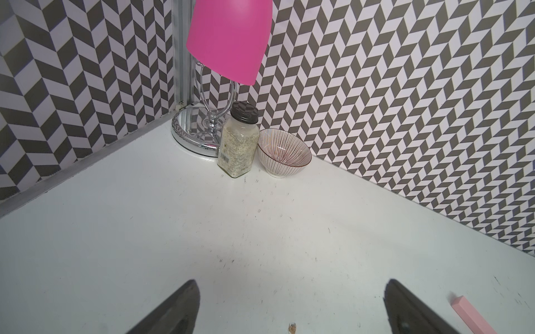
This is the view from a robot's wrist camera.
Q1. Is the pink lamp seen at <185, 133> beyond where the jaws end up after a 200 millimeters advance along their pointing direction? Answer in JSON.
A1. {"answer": true}

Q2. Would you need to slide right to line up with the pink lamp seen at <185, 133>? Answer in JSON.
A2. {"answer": false}

